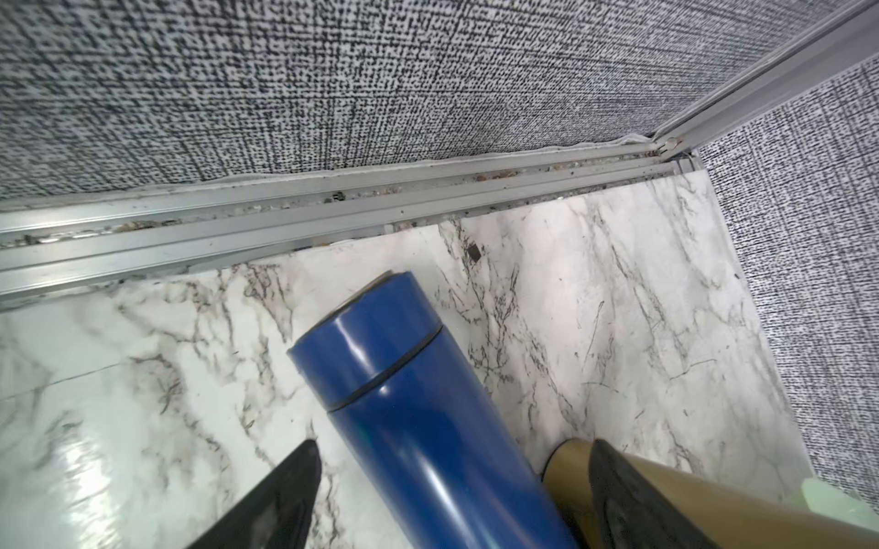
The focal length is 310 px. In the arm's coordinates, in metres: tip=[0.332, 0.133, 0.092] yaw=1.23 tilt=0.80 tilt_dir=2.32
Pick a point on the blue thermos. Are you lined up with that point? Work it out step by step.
Blue thermos: pixel (428, 427)
Going straight down, the gripper lands at: (418, 432)
Gap right in the image ≈ 0.005 m
Gap up in the image ≈ 0.002 m
Image right, in the arm's axes = (cos(yaw), sin(yaw)) = (cos(1.23), sin(1.23)) = (0.334, 0.942)
Image up, in the arm's axes = (-sin(yaw), cos(yaw)) = (-0.942, 0.334)
Move = gap right × image right + gap up × image up = 0.005 × (0.334, 0.942) + 0.002 × (-0.942, 0.334) = (0.000, 0.005) m
Goal = tip + move = (0.332, 0.133) + (0.000, 0.005) = (0.332, 0.138) m
Length of the move = √(0.000² + 0.005²) = 0.005 m
Lined up (within 0.02 m)? 0.005 < 0.02, so yes
